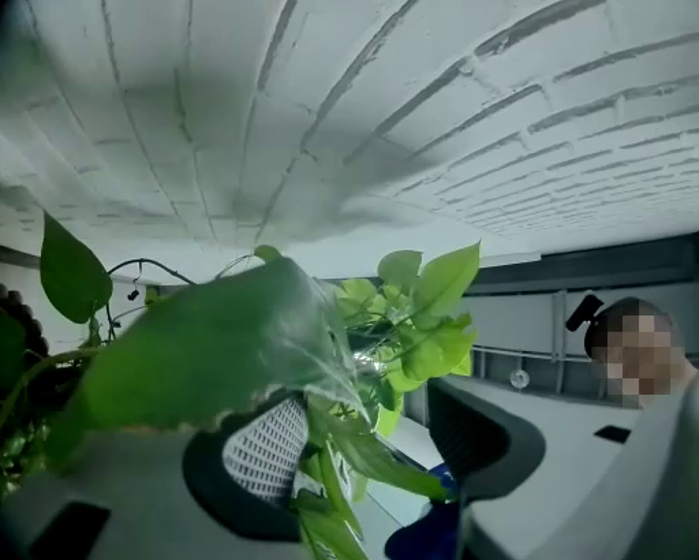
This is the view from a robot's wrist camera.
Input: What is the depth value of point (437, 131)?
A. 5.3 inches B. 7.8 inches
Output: B. 7.8 inches
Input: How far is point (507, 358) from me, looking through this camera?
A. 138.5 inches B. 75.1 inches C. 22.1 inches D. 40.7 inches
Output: B. 75.1 inches
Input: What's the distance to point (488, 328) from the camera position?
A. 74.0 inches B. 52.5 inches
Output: A. 74.0 inches
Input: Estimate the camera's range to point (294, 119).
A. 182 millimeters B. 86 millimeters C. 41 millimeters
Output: A. 182 millimeters
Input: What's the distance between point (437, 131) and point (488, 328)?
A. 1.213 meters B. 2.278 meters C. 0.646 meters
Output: B. 2.278 meters
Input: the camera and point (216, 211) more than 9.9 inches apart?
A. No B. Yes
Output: B. Yes
